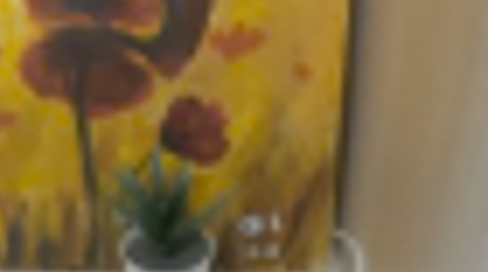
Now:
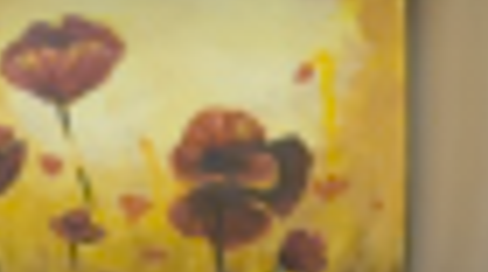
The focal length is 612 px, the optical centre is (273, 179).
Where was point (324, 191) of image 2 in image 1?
[227, 46]
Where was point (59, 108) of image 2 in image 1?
out of view
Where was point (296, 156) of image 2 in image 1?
out of view
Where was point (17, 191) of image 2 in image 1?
out of view
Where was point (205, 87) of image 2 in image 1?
out of view
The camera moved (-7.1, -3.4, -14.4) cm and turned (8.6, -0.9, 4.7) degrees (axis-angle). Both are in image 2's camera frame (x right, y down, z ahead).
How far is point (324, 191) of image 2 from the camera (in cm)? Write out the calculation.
Same point in image 1: (227, 46)
Lens distortion: small
Without the rotation = (227, 46) rotated by (-8.6, 0.9, -4.7) degrees = (231, 144)
Disparity in x = 231 - 324 = -93 px
Pixels from centre = 231 - 273 = -42 px
Depth = (focal length × move right - pixels from centre × move ahead) / disparity = (612 × (-7.1) - (-42) × (-14.4)) / (-93) = (-4345.2 - 604.8) / (-93) = -4950 / (-93) = 53.2 cm
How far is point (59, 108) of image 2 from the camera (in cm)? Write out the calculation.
Same point in image 1: out of view, so can't triangulate
Depth by eye ≈ 48.6 cm
